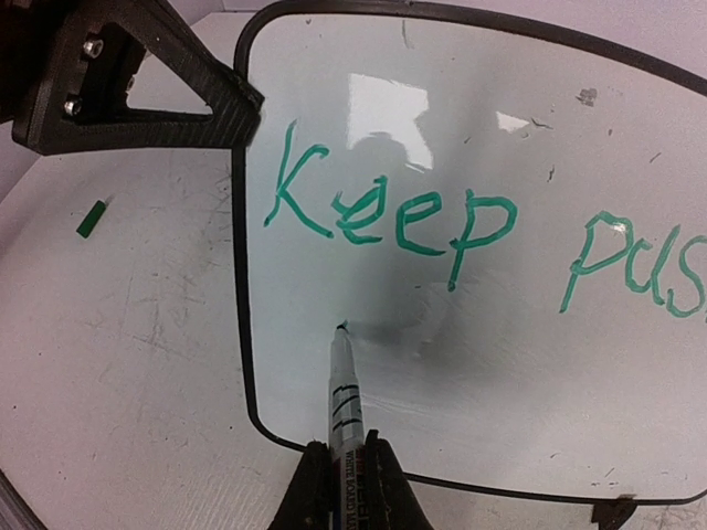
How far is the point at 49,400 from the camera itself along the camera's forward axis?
0.760ft

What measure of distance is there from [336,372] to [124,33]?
0.136 metres

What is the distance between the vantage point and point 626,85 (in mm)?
84

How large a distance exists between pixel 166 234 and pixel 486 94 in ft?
0.944

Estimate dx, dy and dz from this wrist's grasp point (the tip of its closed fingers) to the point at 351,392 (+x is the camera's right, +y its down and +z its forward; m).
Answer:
(0.000, -0.013, 0.015)

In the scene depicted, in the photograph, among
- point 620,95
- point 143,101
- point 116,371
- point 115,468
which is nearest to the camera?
point 620,95

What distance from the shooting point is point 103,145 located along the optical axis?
107mm

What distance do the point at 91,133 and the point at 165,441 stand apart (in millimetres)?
202

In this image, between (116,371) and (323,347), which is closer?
(323,347)

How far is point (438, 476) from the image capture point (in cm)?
17.5

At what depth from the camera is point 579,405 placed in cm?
13.4

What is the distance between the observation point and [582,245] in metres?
0.109

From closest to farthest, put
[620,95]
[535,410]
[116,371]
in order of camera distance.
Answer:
[620,95] < [535,410] < [116,371]

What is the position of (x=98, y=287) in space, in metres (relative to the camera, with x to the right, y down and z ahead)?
(-0.214, 0.021, 0.284)

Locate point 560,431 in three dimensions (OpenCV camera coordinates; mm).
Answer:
(97, 76, 142)

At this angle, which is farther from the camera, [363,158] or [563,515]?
[563,515]

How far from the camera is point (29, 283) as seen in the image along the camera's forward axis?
0.962 feet

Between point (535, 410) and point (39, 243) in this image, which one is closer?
point (535, 410)

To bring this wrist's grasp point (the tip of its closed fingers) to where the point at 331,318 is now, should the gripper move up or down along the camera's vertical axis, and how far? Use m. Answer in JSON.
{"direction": "up", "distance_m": 0.030}

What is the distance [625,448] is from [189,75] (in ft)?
0.797

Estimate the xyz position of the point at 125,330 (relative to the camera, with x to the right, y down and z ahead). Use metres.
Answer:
(-0.172, 0.052, 0.262)

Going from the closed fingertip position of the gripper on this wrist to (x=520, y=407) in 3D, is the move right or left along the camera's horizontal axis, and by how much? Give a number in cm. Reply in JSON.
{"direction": "right", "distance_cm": 7.3}

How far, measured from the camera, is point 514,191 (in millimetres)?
110

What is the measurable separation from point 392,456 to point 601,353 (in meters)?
0.099

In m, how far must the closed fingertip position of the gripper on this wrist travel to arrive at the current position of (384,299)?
0.060

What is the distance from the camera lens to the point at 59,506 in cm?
18.7

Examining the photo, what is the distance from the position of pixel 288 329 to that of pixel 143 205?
0.255 metres
